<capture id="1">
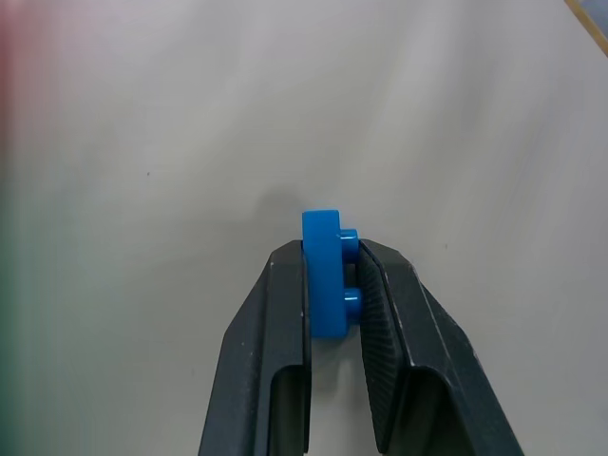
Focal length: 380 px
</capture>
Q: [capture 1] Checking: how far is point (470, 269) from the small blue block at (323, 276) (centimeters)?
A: Somewhere around 4.1 centimetres.
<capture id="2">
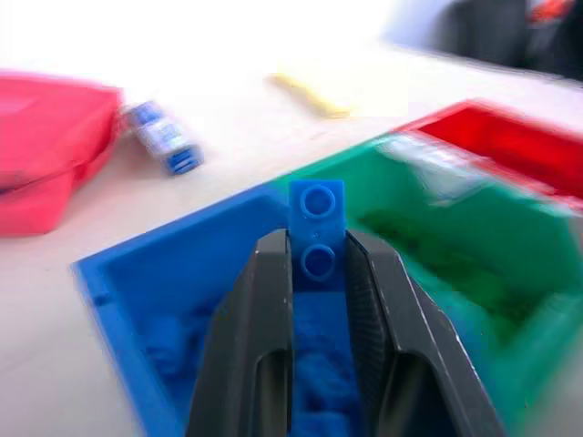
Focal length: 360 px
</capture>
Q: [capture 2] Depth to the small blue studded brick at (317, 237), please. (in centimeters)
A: It's roughly 9.1 centimetres from the lens.
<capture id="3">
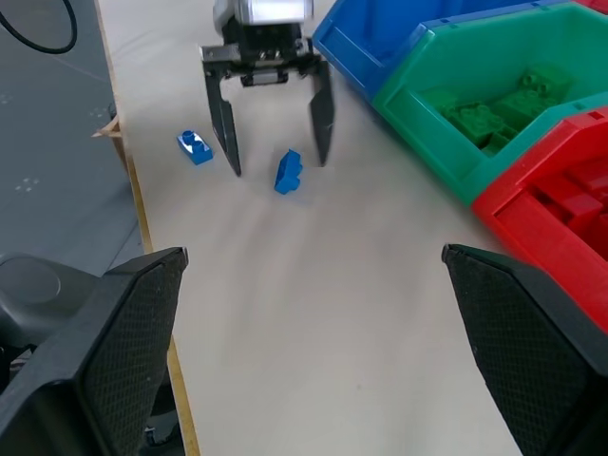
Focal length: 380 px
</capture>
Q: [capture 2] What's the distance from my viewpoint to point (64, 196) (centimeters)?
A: Looks like 30.4 centimetres.
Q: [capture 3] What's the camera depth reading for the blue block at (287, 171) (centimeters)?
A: Estimated at 26.4 centimetres.
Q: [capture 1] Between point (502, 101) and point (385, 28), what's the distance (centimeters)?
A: 4.8 centimetres
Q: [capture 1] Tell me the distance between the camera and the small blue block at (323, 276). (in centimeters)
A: That's 9.0 centimetres.
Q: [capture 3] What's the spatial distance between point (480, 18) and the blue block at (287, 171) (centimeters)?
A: Looks like 18.4 centimetres.
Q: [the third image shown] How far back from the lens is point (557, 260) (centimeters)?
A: Around 19.1 centimetres.
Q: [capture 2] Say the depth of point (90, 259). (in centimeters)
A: About 18.2 centimetres.
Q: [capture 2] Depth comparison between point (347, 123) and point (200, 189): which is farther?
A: Point (347, 123) is the farther one.
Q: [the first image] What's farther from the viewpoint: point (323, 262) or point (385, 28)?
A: Point (385, 28), I'd say.
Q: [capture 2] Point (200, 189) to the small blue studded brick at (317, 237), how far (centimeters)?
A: About 28.6 centimetres.
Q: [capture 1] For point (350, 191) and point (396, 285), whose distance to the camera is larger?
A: Looks like point (350, 191).
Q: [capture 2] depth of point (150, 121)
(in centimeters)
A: Looks like 41.9 centimetres.
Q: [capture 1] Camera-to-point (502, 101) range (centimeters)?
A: I'd estimate 11.9 centimetres.
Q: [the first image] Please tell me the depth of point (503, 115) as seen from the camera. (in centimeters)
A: Depth: 11.7 centimetres.
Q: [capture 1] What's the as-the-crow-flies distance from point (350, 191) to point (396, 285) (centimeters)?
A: approx 4.4 centimetres
